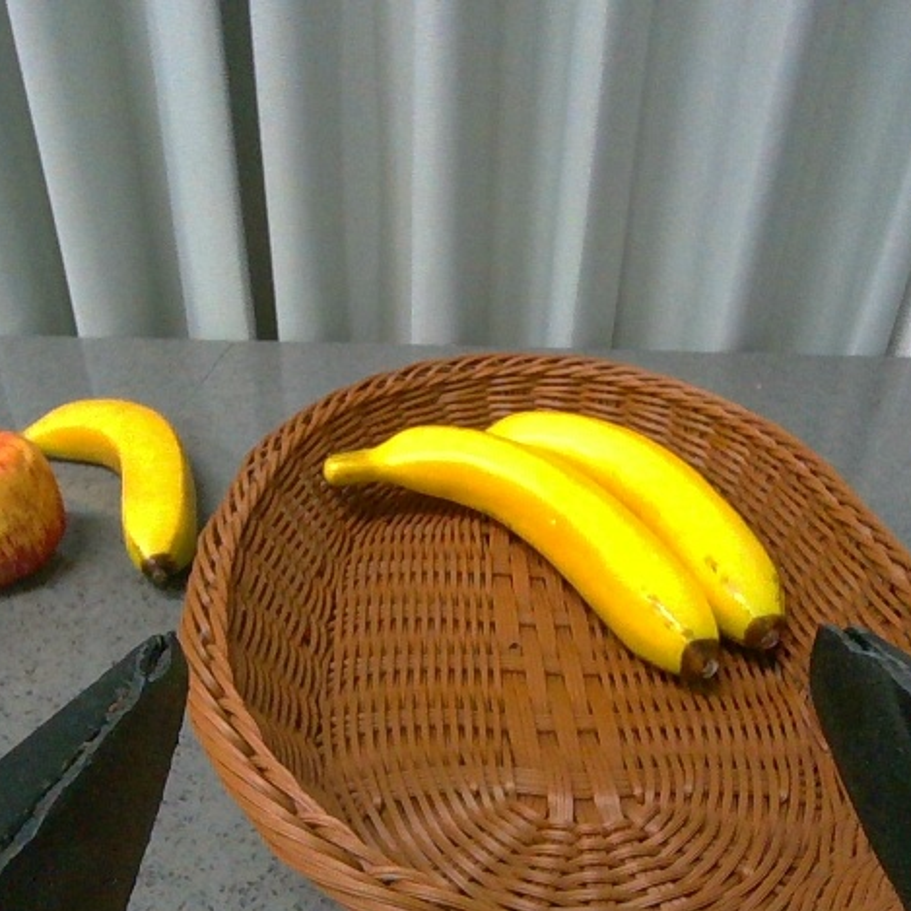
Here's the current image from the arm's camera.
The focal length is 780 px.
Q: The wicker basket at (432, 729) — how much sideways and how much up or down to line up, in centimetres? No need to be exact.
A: left by 0, down by 14
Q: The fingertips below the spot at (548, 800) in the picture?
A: no
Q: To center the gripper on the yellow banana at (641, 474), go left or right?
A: right
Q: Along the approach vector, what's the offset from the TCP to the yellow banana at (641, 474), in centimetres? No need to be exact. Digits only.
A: 24
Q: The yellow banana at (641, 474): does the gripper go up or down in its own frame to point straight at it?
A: down
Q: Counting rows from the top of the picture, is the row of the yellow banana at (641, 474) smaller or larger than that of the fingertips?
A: smaller
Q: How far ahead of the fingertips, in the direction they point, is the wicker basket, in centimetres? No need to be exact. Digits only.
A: 12
